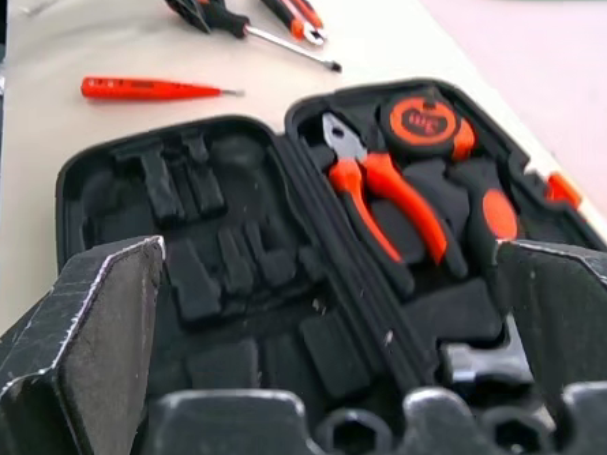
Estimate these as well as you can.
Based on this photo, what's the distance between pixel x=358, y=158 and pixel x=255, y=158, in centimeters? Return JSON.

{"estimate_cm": 7}

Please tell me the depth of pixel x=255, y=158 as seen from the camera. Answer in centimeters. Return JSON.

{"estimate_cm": 35}

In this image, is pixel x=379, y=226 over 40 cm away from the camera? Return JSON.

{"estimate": false}

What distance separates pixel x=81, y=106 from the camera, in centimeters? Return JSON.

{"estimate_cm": 42}

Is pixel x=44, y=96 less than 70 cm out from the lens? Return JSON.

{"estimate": true}

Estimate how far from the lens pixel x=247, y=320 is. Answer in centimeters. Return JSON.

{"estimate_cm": 28}

